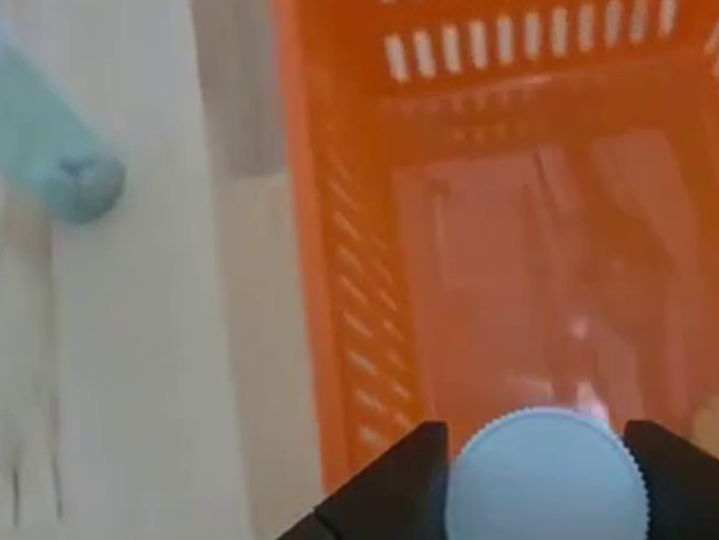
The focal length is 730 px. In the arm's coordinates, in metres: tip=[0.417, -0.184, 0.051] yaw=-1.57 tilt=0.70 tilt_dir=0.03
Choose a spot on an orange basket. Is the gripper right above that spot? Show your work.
Orange basket: pixel (616, 160)
Spot straight below the gripper: (537, 446)
Offset right in the picture ≈ 0.027 m
Offset up in the picture ≈ 0.085 m
Picture right, in the arm's axes = (cos(yaw), sin(yaw)) = (cos(-1.57), sin(-1.57)) = (0.001, -1.000)
Picture up, in the arm's axes = (-sin(yaw), cos(yaw)) = (1.000, 0.001)
Move = offset right × picture right + offset up × picture up = 0.027 × (0.001, -1.000) + 0.085 × (1.000, 0.001) = (0.085, -0.027) m
New position = tip + move = (0.417, -0.184) + (0.085, -0.027) = (0.502, -0.211) m
Length of the move = √(0.085² + (-0.027)²) = 0.089 m
Lined up (within 0.02 m)? 0.089 ≥ 0.02, so no
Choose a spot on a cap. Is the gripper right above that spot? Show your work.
Cap: pixel (547, 502)
Spot straight below the gripper: (537, 446)
Offset right in the picture ≈ 0.000 m
Offset up in the picture ≈ -0.010 m
Picture right, in the arm's axes = (cos(yaw), sin(yaw)) = (cos(-1.57), sin(-1.57)) = (0.001, -1.000)
Picture up, in the arm's axes = (-sin(yaw), cos(yaw)) = (1.000, 0.001)
Move = offset right × picture right + offset up × picture up = 0.000 × (0.001, -1.000) + (-0.010) × (1.000, 0.001) = (-0.010, 0.000) m
New position = tip + move = (0.417, -0.184) + (-0.010, 0.000) = (0.407, -0.184) m
Length of the move = √((-0.010)² + 0.000²) = 0.010 m
Lined up (within 0.02 m)? 0.010 < 0.02, so yes
